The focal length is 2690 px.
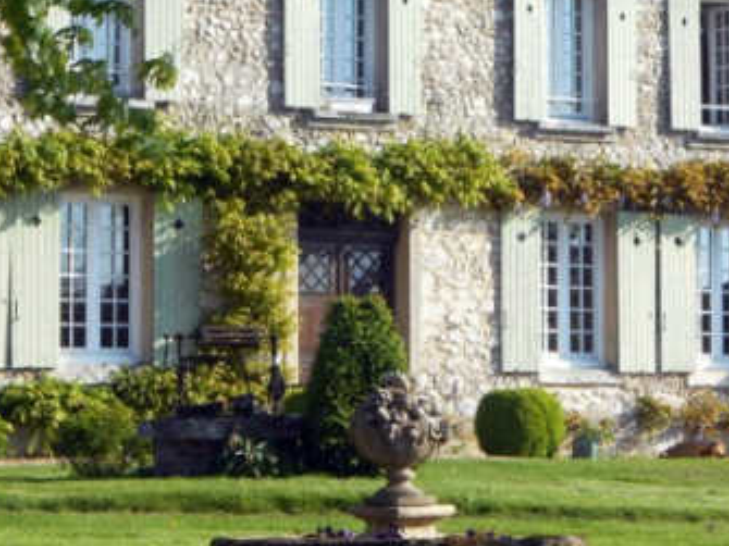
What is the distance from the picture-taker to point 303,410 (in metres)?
20.8

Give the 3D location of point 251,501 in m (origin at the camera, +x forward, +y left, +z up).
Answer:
(17.92, 0.75, -1.52)

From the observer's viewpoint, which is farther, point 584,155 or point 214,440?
point 584,155

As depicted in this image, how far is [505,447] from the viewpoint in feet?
84.1

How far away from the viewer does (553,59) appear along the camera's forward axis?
2825 centimetres

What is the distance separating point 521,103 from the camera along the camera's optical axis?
27.6m

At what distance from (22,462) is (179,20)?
185 inches

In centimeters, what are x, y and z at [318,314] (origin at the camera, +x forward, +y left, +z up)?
(2697, 46, -41)

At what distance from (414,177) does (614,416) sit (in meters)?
3.44

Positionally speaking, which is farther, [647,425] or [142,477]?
[647,425]

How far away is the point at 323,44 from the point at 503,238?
2.74 meters

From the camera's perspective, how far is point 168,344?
25.5 metres

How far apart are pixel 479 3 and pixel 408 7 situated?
876 mm

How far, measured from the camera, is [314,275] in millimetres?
26984

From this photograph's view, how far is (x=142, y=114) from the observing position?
39.9 feet

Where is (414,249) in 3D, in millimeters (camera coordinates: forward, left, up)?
(27089, -503, 241)

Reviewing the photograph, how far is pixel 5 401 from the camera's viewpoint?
2489 cm

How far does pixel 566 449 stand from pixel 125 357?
15.7 ft

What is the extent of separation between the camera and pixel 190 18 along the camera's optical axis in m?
26.1

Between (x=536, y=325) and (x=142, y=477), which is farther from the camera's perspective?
(x=536, y=325)

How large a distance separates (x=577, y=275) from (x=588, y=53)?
7.70ft
